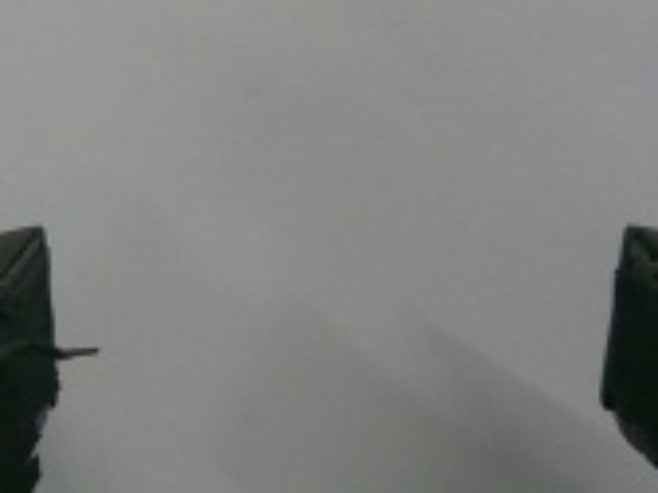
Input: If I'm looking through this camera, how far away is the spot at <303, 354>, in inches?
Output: 5 in.
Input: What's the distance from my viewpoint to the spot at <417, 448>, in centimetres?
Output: 13 cm.
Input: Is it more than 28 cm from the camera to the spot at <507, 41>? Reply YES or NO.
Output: NO.
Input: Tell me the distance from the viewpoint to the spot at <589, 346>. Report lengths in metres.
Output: 0.14 m.
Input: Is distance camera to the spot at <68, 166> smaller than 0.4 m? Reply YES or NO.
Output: YES.
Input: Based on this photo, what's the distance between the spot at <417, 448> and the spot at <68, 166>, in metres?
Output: 0.08 m.
